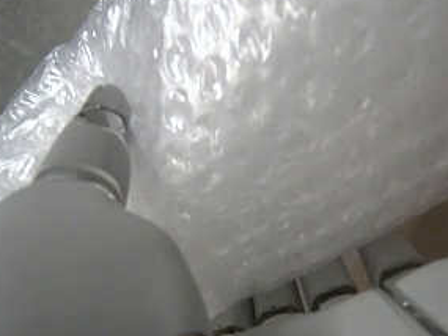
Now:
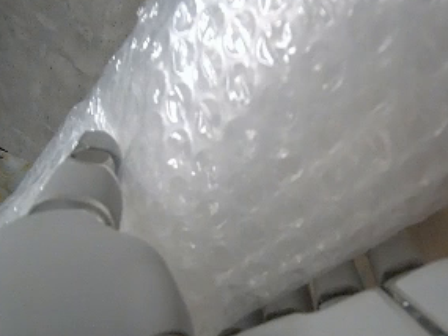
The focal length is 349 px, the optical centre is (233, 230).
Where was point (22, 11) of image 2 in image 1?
out of view
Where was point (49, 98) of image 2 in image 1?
hidden
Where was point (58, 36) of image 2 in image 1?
[35, 60]
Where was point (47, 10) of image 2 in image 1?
[20, 35]
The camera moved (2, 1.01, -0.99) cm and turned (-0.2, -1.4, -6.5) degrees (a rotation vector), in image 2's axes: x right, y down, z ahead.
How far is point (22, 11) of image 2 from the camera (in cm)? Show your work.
Match in image 1: out of view, so can't triangulate
Depth ≈ 100.4 cm
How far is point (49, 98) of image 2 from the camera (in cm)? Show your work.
Match in image 1: hidden, so can't triangulate
Depth ≈ 104.2 cm
